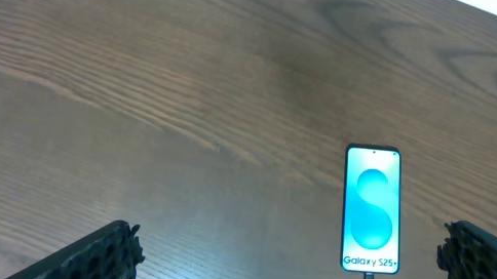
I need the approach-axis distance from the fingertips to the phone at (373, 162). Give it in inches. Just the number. 12.1
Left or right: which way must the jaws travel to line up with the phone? right
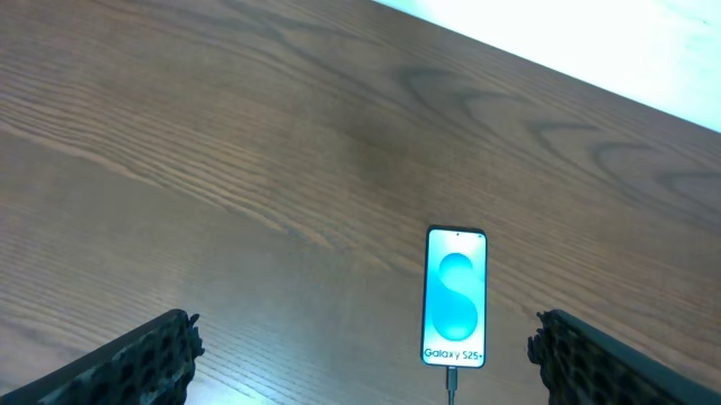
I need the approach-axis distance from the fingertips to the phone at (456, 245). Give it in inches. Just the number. 12.1
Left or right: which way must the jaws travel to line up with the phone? right
